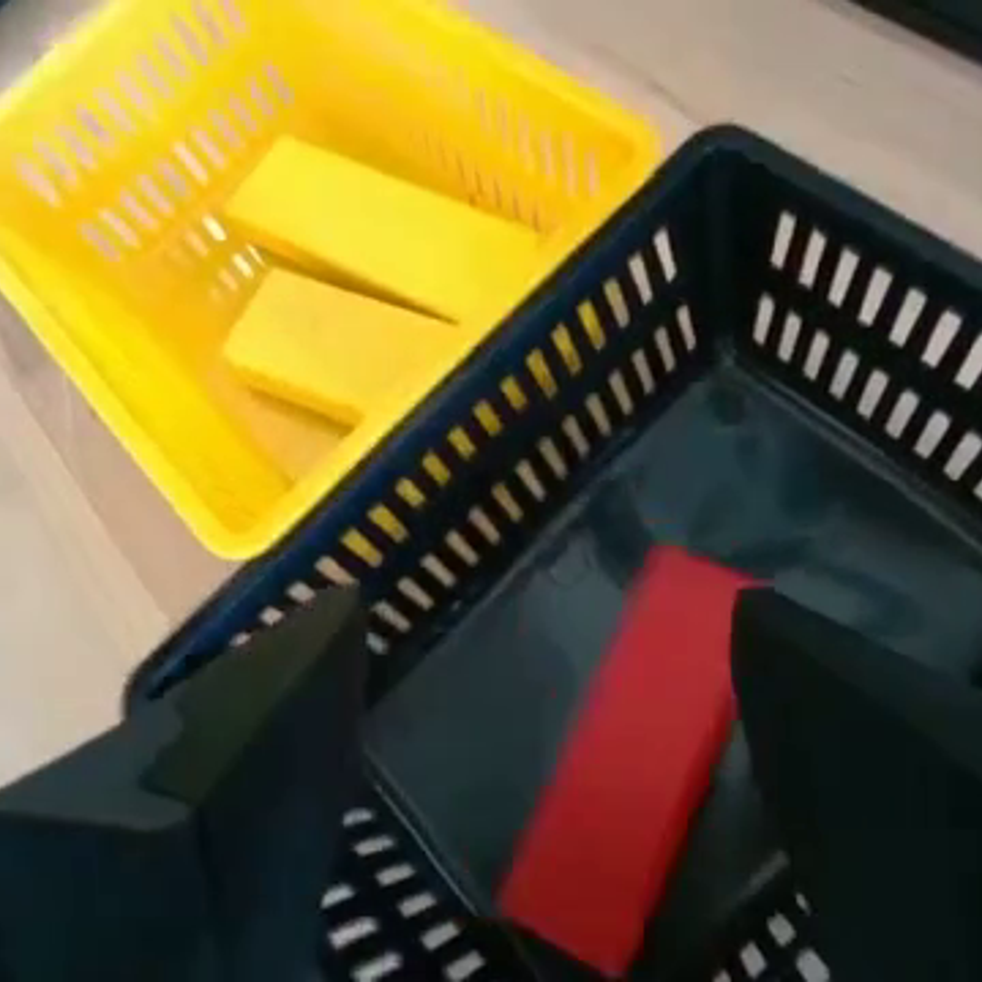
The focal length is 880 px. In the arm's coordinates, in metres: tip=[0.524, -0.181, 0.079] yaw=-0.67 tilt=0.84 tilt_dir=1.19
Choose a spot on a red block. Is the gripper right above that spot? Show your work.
Red block: pixel (634, 721)
Going straight down, the gripper lands at: (624, 720)
Error right in the picture ~ 0.001 m
Error up in the picture ~ 0.000 m
Picture right, in the arm's axes = (cos(yaw), sin(yaw)) = (cos(-0.67), sin(-0.67)) = (0.784, -0.621)
Picture up, in the arm's axes = (-sin(yaw), cos(yaw)) = (0.621, 0.784)
Move = error right * picture right + error up * picture up = 0.001 * (0.784, -0.621) + 0.000 * (0.621, 0.784) = (0.001, -0.001) m
Goal = tip + move = (0.524, -0.181) + (0.001, -0.001) = (0.525, -0.182) m
Length of the move = sqrt(0.001**2 + (-0.001)**2) = 0.001 m
Lined up (within 0.02 m)? 0.001 < 0.02, so yes
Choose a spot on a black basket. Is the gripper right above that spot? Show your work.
Black basket: pixel (961, 440)
Going straight down, the gripper lands at: (624, 720)
Error right in the picture ~ 0.068 m
Error up in the picture ~ 0.050 m
Picture right, in the arm's axes = (cos(yaw), sin(yaw)) = (cos(-0.67), sin(-0.67)) = (0.784, -0.621)
Picture up, in the arm's axes = (-sin(yaw), cos(yaw)) = (0.621, 0.784)
Move = error right * picture right + error up * picture up = 0.068 * (0.784, -0.621) + 0.050 * (0.621, 0.784) = (0.084, -0.003) m
Goal = tip + move = (0.524, -0.181) + (0.084, -0.003) = (0.608, -0.184) m
Length of the move = sqrt(0.084**2 + (-0.003)**2) = 0.084 m
Lined up (within 0.02 m)? 0.084 >= 0.02, so no
